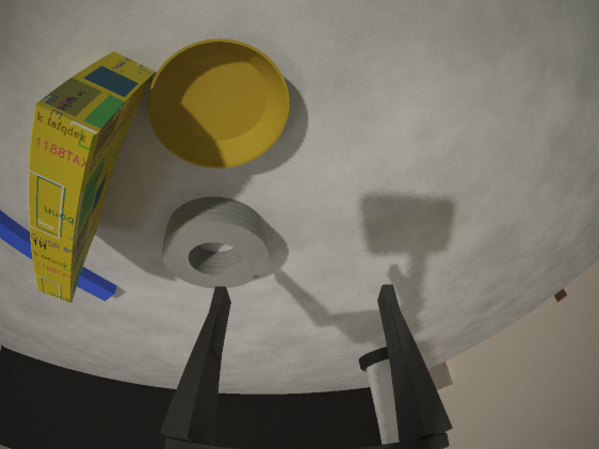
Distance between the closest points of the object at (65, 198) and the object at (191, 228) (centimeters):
4.1 cm
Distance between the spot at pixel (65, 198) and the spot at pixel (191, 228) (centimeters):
7.2 cm
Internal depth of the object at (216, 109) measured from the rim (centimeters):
1.1 cm
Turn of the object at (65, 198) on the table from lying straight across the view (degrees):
50°
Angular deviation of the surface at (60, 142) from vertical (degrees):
90°
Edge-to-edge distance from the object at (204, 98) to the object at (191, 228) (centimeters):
2.9 cm
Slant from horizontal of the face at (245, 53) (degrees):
55°
